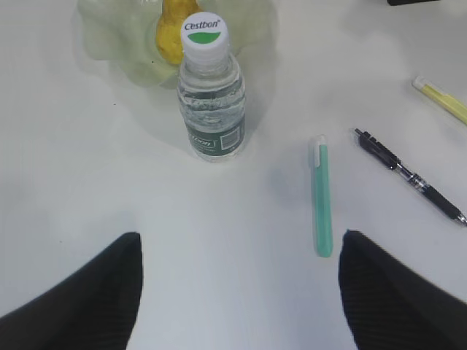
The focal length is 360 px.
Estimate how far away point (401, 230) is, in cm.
36.2
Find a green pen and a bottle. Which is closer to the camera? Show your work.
Green pen: pixel (323, 222), depth ≈ 35.9 cm
Bottle: pixel (211, 83), depth ≈ 26.7 cm
Comparison: 26.7 < 35.9
Closer: bottle
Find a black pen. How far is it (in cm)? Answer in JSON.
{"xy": [367, 141], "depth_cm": 39.1}
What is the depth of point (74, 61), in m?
0.45
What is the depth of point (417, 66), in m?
0.43
